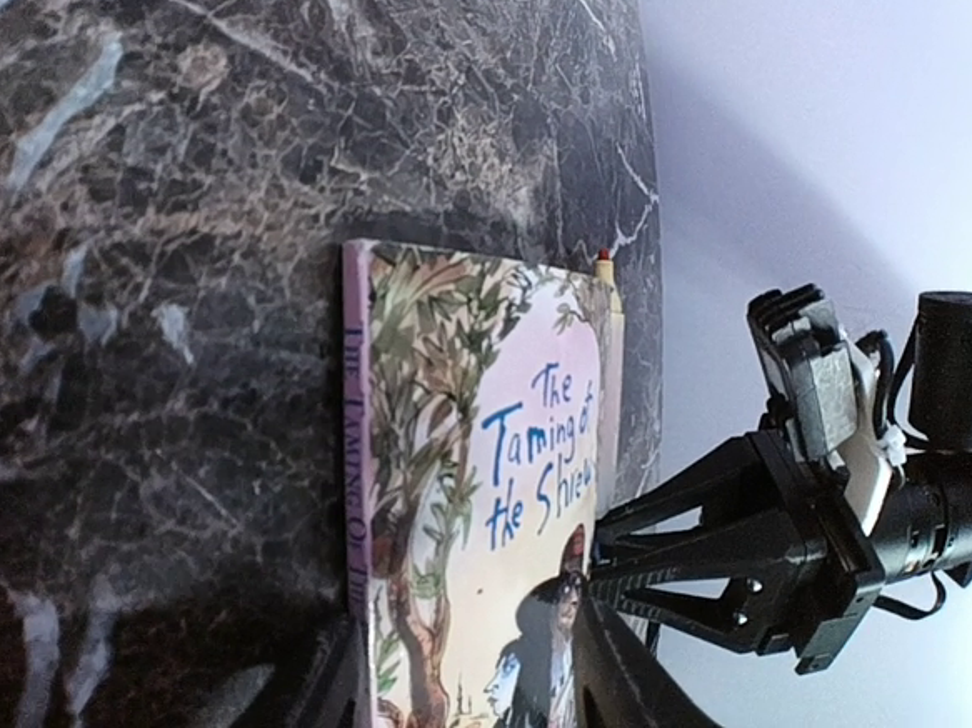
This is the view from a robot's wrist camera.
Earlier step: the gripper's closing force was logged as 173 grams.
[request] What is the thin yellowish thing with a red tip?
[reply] A pencil or crayon
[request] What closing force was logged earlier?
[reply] The logged closing force was 173 grams.
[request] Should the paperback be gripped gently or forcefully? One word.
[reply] Gently
[request] Figure out the distance from the fingertips to the book at (x=470, y=462).
[reply] 3.6cm, roughly.
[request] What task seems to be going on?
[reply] Robot grippers are handling a book on a dark marbled surface.
